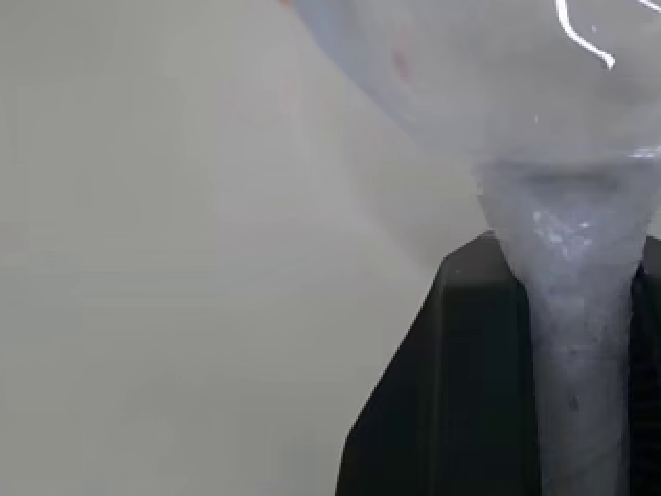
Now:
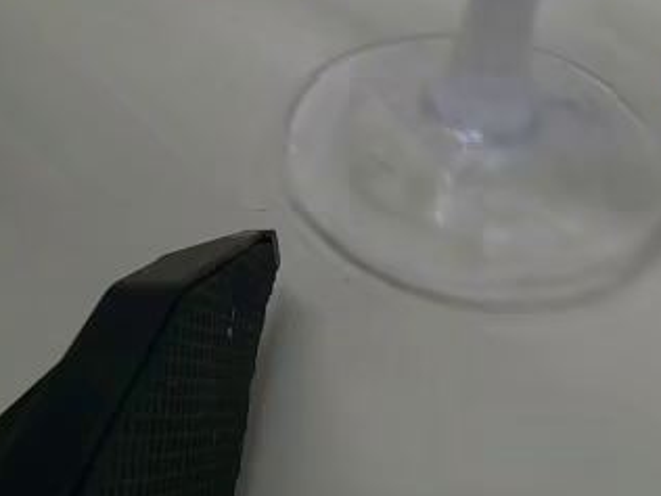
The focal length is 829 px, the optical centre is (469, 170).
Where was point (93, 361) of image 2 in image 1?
on the gripper
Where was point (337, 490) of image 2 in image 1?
out of view
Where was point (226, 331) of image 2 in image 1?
on the gripper
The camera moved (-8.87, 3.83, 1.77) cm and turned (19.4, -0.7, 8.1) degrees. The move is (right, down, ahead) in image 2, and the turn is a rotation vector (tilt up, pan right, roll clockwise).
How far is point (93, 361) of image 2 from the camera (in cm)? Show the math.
Same point in image 1: it moves with the camera, so can't triangulate
Depth ≈ 6.6 cm
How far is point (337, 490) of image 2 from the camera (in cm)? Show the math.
Same point in image 1: out of view, so can't triangulate
Depth ≈ 9.7 cm
